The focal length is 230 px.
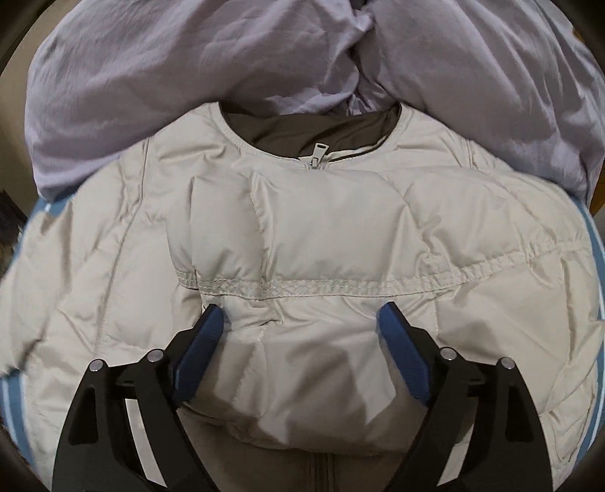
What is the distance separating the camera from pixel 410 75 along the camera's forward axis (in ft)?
0.52

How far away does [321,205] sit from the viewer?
126 mm

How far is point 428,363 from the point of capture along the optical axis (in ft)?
0.21

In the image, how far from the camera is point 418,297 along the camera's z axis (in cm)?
11.1

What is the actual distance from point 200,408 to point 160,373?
42 millimetres

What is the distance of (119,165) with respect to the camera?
0.19 m

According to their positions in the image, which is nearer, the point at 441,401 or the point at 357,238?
the point at 441,401

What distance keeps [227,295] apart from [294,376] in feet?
0.17

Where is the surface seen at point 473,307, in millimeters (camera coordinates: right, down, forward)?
(100, 35, 99)

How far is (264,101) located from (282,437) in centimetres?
27.2

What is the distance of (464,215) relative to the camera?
11.7cm

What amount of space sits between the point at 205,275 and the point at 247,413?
0.08 metres

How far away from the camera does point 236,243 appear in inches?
4.60

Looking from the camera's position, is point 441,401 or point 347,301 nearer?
point 441,401

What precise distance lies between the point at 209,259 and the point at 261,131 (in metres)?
0.14

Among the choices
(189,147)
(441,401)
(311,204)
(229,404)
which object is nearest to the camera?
(441,401)

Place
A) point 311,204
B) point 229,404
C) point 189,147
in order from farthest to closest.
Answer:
1. point 189,147
2. point 311,204
3. point 229,404

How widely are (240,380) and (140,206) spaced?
0.16 metres

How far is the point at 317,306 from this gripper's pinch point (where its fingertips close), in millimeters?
19

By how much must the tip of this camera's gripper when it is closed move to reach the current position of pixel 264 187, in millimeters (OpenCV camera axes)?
(-22, -72, 6)

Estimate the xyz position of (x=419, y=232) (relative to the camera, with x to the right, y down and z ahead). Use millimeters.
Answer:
(73, -8, 124)

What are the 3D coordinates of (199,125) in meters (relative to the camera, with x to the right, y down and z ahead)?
(-0.099, -0.121, 0.194)

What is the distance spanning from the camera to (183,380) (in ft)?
0.21

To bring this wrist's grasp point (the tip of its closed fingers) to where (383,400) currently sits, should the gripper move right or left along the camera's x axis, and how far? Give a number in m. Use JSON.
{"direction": "right", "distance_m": 0.041}

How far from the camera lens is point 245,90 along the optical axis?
19.5 cm

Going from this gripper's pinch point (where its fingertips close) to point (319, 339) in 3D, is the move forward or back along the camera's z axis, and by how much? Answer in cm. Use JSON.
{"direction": "back", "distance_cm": 2.5}

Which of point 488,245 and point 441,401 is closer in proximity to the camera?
point 441,401
